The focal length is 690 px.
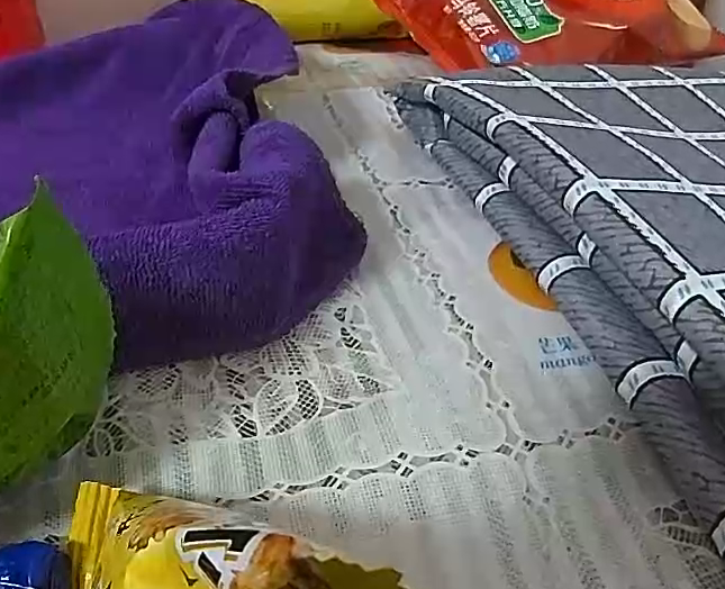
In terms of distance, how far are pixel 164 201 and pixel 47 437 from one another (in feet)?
0.408

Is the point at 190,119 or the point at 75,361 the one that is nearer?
the point at 75,361

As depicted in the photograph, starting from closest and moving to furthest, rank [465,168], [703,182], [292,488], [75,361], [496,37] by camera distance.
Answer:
[75,361]
[292,488]
[703,182]
[465,168]
[496,37]

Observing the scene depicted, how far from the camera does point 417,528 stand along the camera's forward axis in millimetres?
133

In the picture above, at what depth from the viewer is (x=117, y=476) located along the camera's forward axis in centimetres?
14.4

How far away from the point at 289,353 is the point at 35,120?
20.8 cm

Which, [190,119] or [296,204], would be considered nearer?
[296,204]

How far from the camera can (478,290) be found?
0.194m

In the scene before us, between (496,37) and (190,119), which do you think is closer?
(190,119)

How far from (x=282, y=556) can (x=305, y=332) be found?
10.7cm

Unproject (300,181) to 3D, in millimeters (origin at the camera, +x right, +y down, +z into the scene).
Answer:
(-15, -28, 172)

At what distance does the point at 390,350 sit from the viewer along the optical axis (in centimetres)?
17.5

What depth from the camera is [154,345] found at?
16.3 centimetres

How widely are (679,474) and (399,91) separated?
0.594 ft

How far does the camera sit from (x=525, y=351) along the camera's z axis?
17.5cm

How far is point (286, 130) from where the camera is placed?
7.73 inches

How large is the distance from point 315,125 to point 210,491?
184 millimetres

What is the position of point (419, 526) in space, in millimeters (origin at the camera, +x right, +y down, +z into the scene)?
(12, 46, 134)

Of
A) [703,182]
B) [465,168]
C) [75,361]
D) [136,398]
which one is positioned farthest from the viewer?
[465,168]

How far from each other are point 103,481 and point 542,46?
0.270 metres

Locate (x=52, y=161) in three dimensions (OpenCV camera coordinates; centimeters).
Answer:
(-12.6, -6.1, 26.8)

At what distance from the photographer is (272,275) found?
6.56 inches

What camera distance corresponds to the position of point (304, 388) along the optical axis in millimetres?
165
